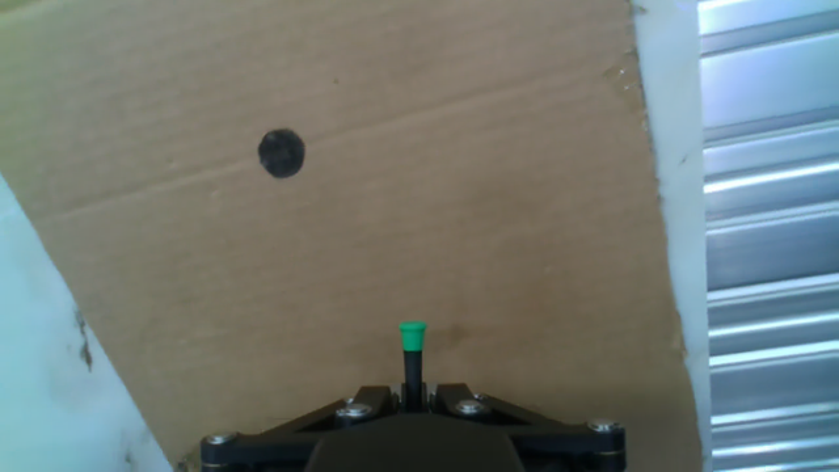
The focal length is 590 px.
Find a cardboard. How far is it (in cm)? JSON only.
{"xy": [464, 216], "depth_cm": 27.3}
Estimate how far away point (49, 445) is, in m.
0.35
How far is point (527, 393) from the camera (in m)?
0.31
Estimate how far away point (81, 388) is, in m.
0.33
